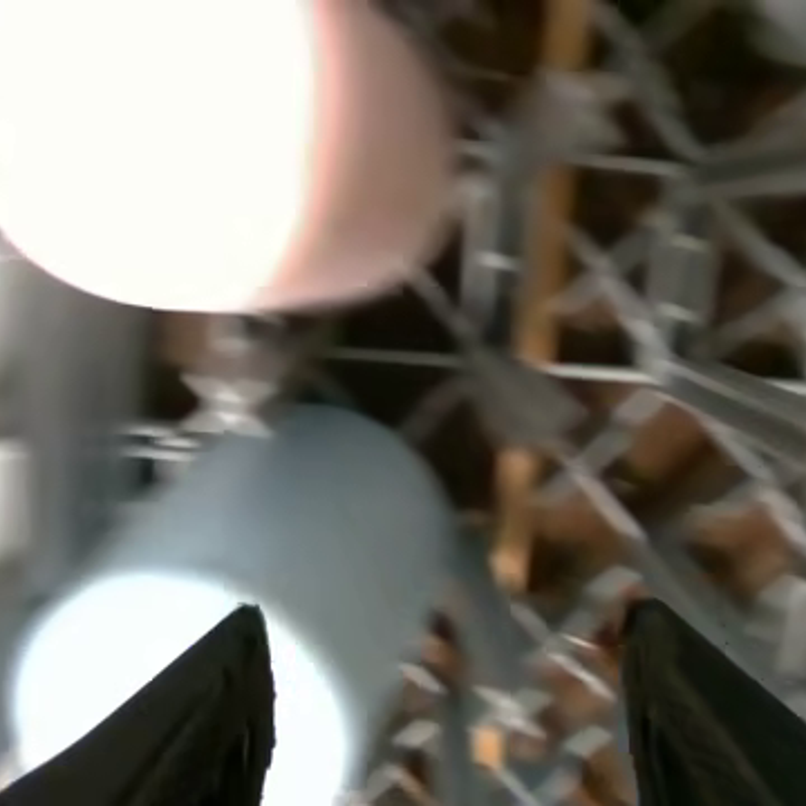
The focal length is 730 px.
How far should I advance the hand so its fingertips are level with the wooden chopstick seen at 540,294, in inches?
4.5 inches
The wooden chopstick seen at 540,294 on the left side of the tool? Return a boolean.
false
